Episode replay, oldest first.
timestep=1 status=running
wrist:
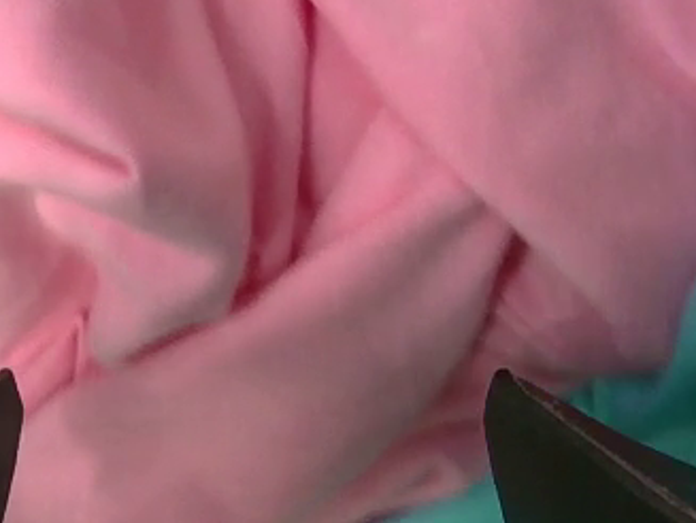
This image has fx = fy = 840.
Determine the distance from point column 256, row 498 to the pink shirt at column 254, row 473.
~0.006 m
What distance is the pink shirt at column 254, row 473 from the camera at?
0.154 m or so.
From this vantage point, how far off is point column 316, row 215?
Its depth is about 0.145 m.
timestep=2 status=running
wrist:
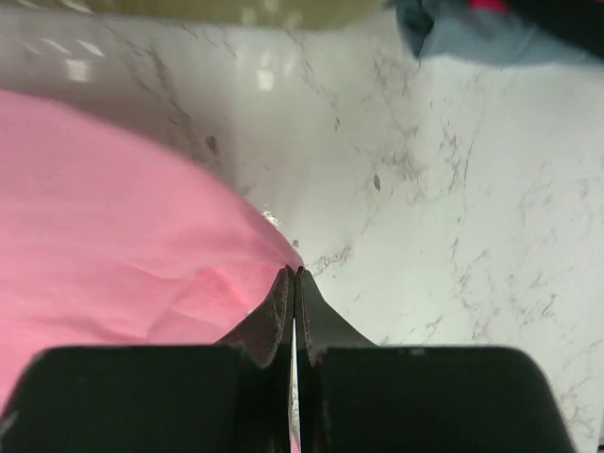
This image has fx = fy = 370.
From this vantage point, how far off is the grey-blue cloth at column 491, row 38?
0.257 m.
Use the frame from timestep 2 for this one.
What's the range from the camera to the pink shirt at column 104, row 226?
I'd say 0.231 m.
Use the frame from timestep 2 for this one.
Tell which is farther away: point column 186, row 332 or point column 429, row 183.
Point column 429, row 183, I'd say.
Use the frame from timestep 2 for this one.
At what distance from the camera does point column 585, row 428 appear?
Around 0.391 m.
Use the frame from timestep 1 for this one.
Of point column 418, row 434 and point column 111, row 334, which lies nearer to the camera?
Point column 111, row 334 is closest.
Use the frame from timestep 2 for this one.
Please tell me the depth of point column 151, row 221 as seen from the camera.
Approximately 0.229 m.
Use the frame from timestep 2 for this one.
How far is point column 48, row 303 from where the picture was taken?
About 0.243 m.
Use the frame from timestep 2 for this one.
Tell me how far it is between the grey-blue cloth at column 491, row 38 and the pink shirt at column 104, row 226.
I'd say 0.291 m.
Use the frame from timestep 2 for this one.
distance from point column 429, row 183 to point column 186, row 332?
It's about 0.222 m.
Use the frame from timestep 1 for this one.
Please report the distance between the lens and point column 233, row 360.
That's 0.143 m.
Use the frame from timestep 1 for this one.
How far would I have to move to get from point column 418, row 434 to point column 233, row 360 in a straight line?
It's about 0.043 m.
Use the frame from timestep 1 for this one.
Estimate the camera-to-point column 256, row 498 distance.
Somewhere near 0.157 m.
